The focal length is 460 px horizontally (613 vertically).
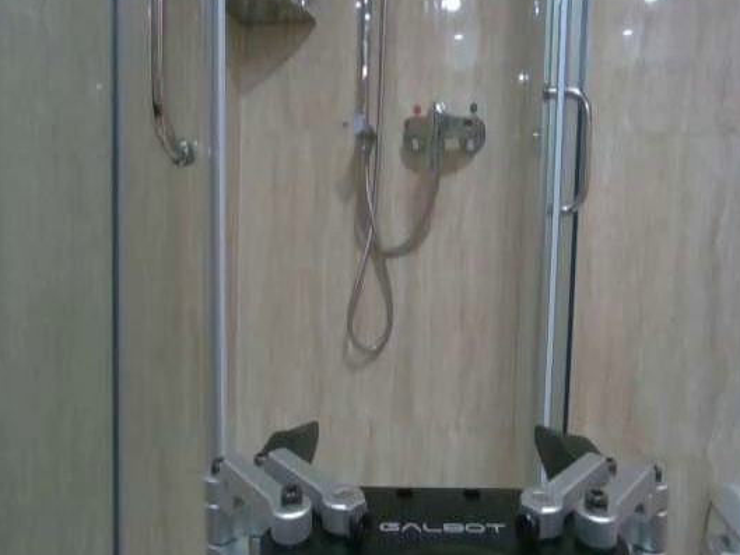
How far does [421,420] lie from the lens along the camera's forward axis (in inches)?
47.57

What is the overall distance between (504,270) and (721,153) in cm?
55.6

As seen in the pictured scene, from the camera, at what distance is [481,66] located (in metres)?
1.169

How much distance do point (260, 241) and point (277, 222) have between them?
63 millimetres

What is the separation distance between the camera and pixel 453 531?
133 mm

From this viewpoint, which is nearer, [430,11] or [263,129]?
[430,11]

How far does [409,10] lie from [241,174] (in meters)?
0.561

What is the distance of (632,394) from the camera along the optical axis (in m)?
1.085

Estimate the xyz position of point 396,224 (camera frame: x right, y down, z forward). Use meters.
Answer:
(0.075, -0.107, 1.221)

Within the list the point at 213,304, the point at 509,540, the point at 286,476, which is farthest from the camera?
the point at 213,304

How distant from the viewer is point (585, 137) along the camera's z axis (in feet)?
2.447

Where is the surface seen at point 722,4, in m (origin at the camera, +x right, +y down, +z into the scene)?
(0.851, -0.494, 1.038)

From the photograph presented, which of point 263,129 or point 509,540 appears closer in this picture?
point 509,540

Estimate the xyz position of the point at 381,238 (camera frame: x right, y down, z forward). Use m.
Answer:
(0.034, -0.079, 1.231)

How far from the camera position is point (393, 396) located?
122.6cm

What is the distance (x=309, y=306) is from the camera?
1.280 metres

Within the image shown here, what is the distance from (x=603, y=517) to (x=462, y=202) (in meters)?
1.086

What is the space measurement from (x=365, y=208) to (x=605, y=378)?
0.699 m

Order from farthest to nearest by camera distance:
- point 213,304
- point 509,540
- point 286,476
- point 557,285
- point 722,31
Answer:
point 722,31 → point 557,285 → point 213,304 → point 286,476 → point 509,540

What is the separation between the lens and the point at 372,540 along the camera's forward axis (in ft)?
0.443

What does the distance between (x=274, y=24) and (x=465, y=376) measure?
894mm

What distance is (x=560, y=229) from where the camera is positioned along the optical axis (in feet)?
2.402

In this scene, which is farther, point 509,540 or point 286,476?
point 286,476
